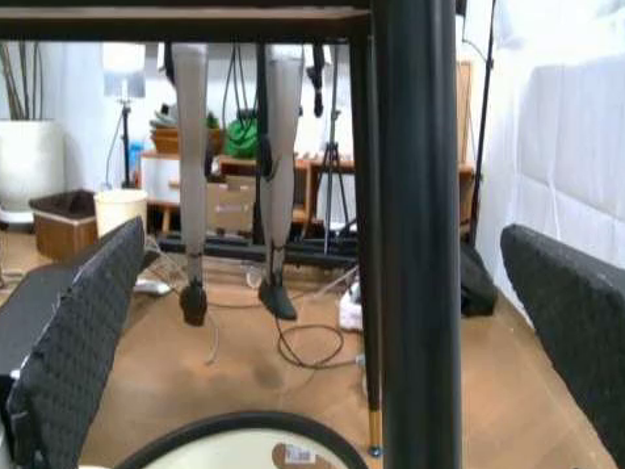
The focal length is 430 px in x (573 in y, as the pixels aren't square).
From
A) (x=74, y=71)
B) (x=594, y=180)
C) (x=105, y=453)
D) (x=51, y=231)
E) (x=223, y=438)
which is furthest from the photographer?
(x=74, y=71)

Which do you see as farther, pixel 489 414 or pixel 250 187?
pixel 250 187

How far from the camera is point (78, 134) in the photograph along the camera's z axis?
105.93 inches

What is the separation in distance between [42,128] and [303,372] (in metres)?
1.98

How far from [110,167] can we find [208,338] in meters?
1.62

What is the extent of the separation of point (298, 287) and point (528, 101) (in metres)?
1.09

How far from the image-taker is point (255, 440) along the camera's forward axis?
401 mm

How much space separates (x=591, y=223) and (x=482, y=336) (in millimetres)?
544

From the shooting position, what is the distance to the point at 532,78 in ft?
5.22

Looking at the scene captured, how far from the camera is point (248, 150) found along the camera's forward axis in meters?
2.29

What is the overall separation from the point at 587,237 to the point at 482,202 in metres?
0.86

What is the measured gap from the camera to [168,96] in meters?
2.56

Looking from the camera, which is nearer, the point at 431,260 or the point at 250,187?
the point at 431,260

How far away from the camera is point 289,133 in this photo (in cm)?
120.4

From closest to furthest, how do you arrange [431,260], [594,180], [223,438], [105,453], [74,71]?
1. [431,260]
2. [223,438]
3. [105,453]
4. [594,180]
5. [74,71]

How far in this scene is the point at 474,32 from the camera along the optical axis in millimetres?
2195

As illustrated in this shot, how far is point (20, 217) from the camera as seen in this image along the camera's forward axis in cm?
237.1

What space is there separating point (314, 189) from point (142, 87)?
0.98 metres

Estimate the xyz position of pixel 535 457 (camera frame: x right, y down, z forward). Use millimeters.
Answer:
(547, 413, 1097)

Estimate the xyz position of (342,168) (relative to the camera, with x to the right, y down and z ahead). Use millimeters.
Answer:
(150, -258, 2233)

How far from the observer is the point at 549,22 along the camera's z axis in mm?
1473

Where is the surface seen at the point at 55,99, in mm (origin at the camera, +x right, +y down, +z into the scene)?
(-1702, -673, 2669)
